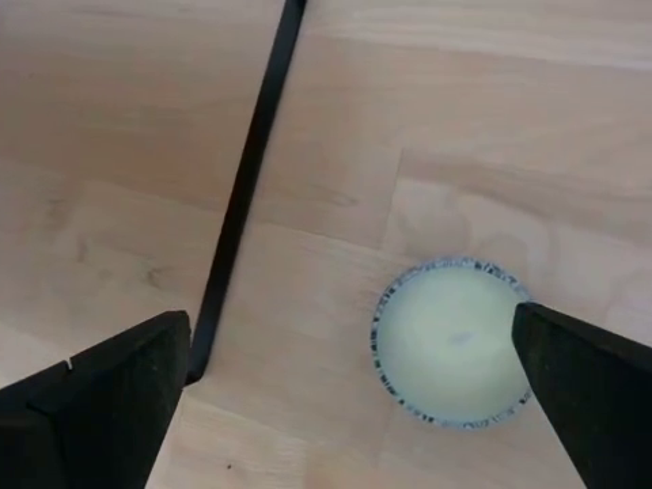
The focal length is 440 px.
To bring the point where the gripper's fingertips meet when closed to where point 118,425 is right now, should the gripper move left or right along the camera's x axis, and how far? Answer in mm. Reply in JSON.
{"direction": "left", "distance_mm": 41}

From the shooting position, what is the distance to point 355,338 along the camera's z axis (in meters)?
0.201

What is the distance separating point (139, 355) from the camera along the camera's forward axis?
78 mm

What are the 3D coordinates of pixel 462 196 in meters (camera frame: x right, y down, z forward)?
(0.060, -0.021, 0.195)

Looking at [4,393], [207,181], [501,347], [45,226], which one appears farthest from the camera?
[45,226]

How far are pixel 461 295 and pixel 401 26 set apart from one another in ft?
0.438

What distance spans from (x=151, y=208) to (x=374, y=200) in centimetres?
12.3

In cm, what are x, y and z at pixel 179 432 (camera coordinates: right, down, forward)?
(-7.5, 9.6, 22.0)

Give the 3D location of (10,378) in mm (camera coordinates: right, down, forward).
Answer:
(-188, 80, 252)

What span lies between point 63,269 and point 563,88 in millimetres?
273

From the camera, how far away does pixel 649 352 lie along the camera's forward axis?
7.8 centimetres

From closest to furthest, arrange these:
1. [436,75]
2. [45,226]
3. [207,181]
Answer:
[436,75] → [207,181] → [45,226]

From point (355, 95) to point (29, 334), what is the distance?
0.756 feet

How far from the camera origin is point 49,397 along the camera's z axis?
0.060 meters

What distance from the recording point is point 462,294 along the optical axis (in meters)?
0.160

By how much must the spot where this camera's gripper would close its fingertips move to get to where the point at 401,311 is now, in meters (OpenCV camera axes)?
(0.021, 0.006, 0.054)

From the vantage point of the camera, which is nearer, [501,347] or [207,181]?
[501,347]

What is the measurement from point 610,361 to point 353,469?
0.148 m

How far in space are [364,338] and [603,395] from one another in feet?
0.414

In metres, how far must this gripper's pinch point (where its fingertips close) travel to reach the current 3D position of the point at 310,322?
0.100

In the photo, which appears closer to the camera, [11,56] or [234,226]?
[234,226]

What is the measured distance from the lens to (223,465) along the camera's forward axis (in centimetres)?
21.2

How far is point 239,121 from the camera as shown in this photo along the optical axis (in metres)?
0.229

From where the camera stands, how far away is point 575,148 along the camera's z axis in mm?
185

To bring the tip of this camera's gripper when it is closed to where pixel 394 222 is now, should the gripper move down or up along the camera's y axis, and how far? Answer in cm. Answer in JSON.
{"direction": "up", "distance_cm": 2.9}

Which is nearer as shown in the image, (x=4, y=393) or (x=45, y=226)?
(x=4, y=393)

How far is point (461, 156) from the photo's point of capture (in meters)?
0.197
